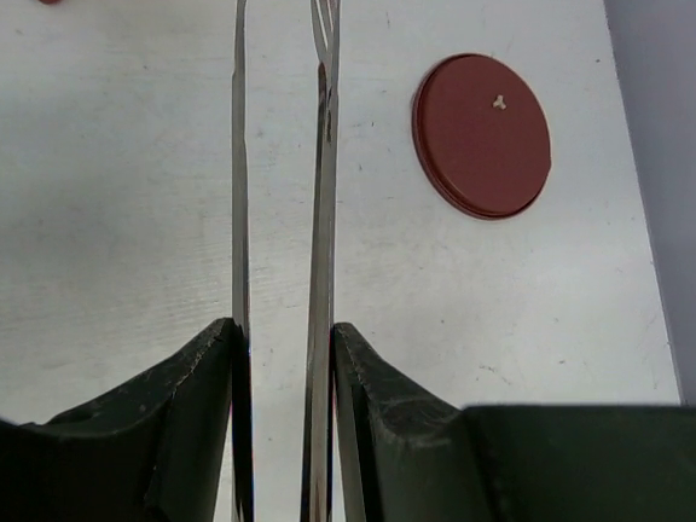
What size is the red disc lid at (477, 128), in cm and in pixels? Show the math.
Actual span ≈ 13.9 cm
Endpoints: (443, 61), (519, 212)
Span in pixels = √((519 - 443)² + (212 - 61)²) = 169 px
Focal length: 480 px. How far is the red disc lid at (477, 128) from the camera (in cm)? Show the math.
Distance = focal length · actual span / span in pixels = 480 · 13.9 / 169 = 39.5 cm
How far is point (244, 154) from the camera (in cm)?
32.3
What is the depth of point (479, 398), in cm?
37.8
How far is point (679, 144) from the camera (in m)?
0.479
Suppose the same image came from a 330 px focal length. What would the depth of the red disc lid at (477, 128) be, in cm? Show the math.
Distance = focal length · actual span / span in pixels = 330 · 13.9 / 169 = 27.1 cm
